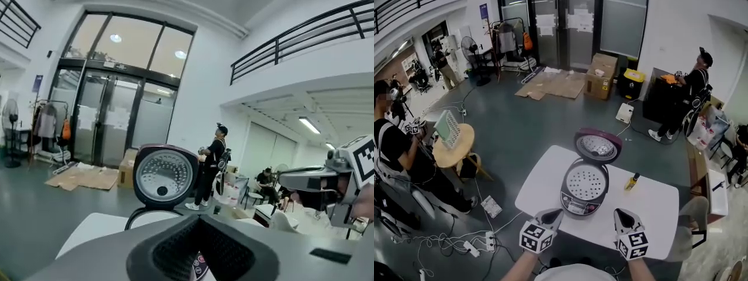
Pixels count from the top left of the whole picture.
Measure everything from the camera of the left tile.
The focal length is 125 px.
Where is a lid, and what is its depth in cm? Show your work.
Location: (165, 175)
Endpoints: (133, 173), (195, 181)
Apparent size = √((195 − 133)² + (181 − 173)²) = 63 px
True size ≈ 25.7 cm
Depth = focal length × true size ÷ apparent size = 125 × 25.7 ÷ 63 = 51.0 cm
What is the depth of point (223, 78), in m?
3.25
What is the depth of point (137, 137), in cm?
306.2
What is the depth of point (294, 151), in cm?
501.4
